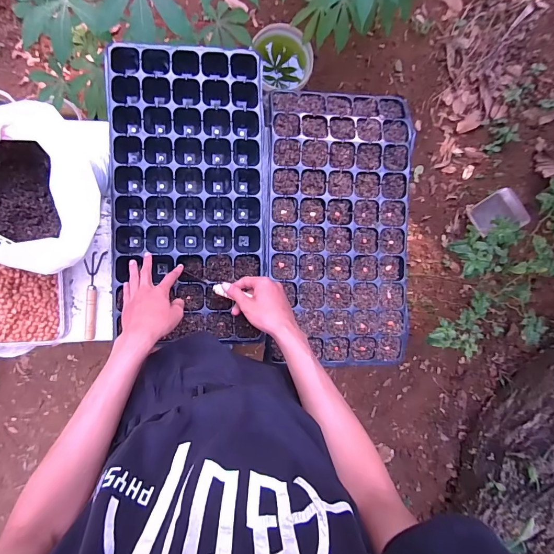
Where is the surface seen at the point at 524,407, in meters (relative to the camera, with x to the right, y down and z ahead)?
(1.093, 0.580, 1.677)

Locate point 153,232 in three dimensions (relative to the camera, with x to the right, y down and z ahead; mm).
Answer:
(-235, -84, 662)

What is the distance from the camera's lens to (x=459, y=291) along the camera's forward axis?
164.1 cm

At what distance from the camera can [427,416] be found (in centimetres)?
182.0

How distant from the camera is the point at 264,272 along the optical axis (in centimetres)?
66.5

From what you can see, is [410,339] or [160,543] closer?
[160,543]

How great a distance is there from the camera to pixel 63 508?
34.6cm

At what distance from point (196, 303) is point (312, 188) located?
30.1 centimetres

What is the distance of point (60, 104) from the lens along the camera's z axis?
101.8 cm

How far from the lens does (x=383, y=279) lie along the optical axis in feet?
2.312

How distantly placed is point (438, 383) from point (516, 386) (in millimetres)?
327

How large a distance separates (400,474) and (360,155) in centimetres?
174.9

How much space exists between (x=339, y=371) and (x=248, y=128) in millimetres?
1277

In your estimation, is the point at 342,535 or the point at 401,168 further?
the point at 401,168

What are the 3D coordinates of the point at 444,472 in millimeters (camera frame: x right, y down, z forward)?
(826, 972, 1836)

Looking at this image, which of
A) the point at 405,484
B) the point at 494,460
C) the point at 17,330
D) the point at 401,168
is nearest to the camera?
the point at 17,330

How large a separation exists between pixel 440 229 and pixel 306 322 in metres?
1.132

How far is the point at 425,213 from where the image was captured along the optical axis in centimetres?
157.1

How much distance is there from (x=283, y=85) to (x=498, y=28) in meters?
0.869

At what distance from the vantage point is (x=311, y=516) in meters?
0.300

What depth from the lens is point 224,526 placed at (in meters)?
0.275

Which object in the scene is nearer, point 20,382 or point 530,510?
point 20,382

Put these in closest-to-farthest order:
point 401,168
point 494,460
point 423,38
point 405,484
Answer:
1. point 401,168
2. point 423,38
3. point 494,460
4. point 405,484
